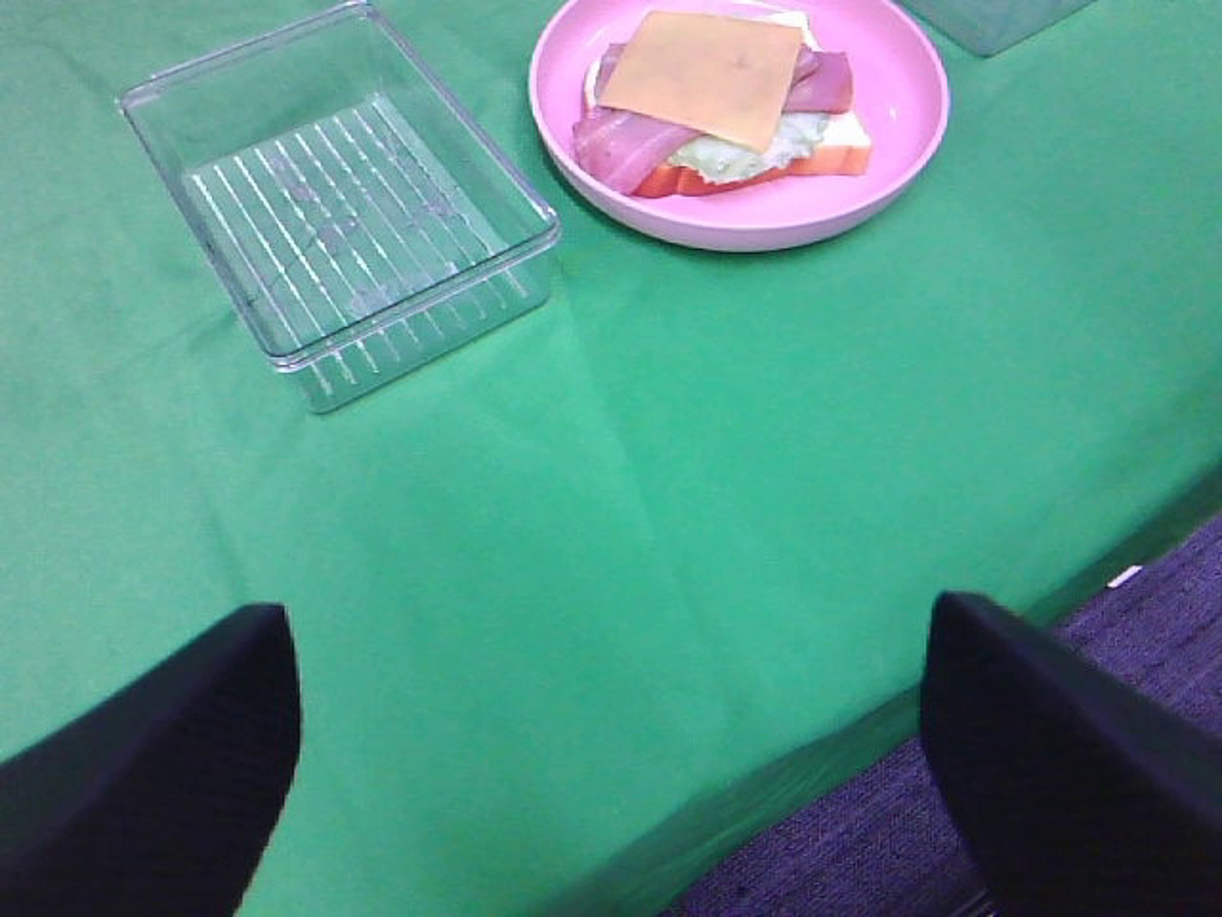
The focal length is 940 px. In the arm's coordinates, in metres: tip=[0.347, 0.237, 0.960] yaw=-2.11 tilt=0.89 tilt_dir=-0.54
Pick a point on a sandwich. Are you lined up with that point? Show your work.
Sandwich: pixel (711, 104)
Spot straight below the gripper: (591, 854)
Offset right in the image: about 0.055 m
Offset up in the image: about 0.331 m
Image right, in the arm's axes = (cos(yaw), sin(yaw)) = (cos(-2.11), sin(-2.11)) = (-0.513, -0.858)
Image up, in the arm's axes = (-sin(yaw), cos(yaw)) = (0.858, -0.513)
Move = offset right * image right + offset up * image up = 0.055 * (-0.513, -0.858) + 0.331 * (0.858, -0.513) = (0.256, -0.217) m
Target = tip + move = (0.347, 0.237) + (0.256, -0.217) = (0.603, 0.020) m
Length of the move = sqrt(0.256^2 + (-0.217)^2) = 0.336 m
Lined up (within 0.02 m)? 0.336 >= 0.02, so no
